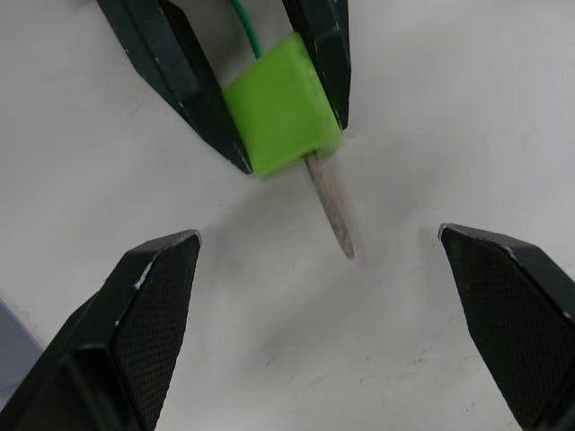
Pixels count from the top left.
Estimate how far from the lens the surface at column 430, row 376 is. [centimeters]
Its depth is about 11.3 centimeters.
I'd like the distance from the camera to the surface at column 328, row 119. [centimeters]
It's about 9.6 centimeters away.
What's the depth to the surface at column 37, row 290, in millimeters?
112 millimeters from the camera.
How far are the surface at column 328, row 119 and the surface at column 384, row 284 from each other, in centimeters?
The distance is about 5.6 centimeters.
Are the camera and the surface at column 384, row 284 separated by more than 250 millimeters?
no
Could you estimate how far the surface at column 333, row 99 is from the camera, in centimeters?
Close to 9.6 centimeters.
